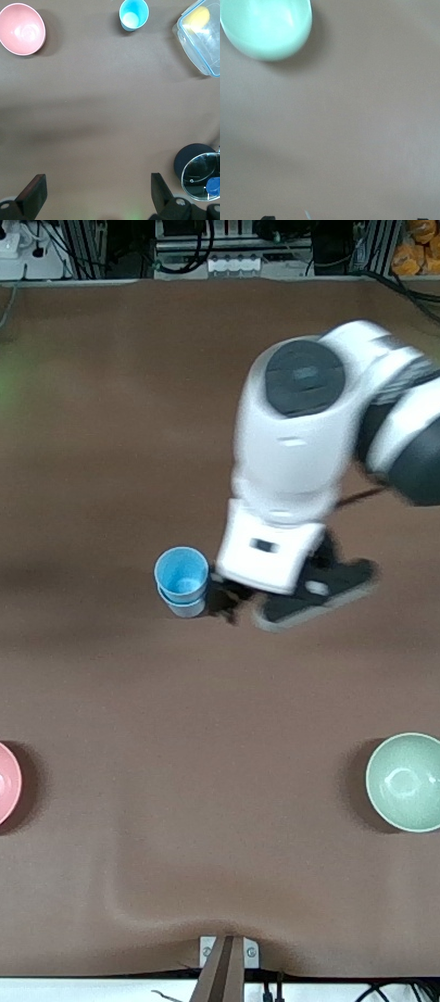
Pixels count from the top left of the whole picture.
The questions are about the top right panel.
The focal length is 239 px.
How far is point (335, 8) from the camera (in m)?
0.416
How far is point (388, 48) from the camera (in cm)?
42.8
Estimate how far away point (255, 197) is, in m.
0.414
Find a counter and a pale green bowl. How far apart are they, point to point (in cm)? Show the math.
Counter: at (408, 125), depth ≈ 43.7 cm
Pale green bowl: at (264, 21), depth ≈ 39.8 cm
Offset across the image ≈ 30.5 cm
Depth offset = 43.7 - 39.8 = 3.9 cm
Distance = sqrt(offset across the image^2 + depth offset^2) = sqrt(30.5^2 + 3.9^2) = 30.7 cm
